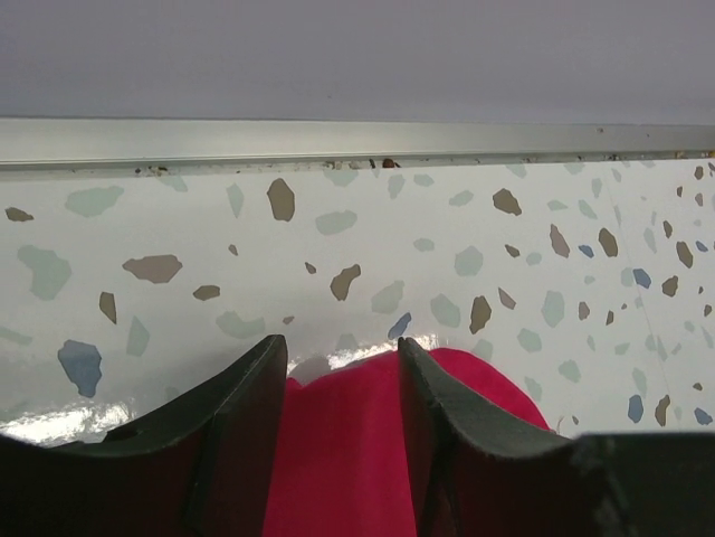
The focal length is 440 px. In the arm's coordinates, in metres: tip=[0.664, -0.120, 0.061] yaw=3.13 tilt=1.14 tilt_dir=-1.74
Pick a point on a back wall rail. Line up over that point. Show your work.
Back wall rail: at (334, 140)
Going straight down, the gripper lands at: (310, 354)
Error right in the image ≈ 0.011 m
Error up in the image ≈ 0.111 m
Image right, in the arm's axes = (cos(yaw), sin(yaw)) = (cos(3.13), sin(3.13)) = (-1.000, 0.012)
Image up, in the arm's axes = (-sin(yaw), cos(yaw)) = (-0.012, -1.000)
Move = error right × image right + error up × image up = 0.011 × (-1.000, 0.012) + 0.111 × (-0.012, -1.000) = (-0.012, -0.111) m
New position = tip + move = (0.664, -0.120) + (-0.012, -0.111) = (0.652, -0.231) m
Length of the move = √((-0.012)² + (-0.111)²) = 0.112 m
Lined up to begin with (within 0.02 m)? 0.112 ≥ 0.02, so no
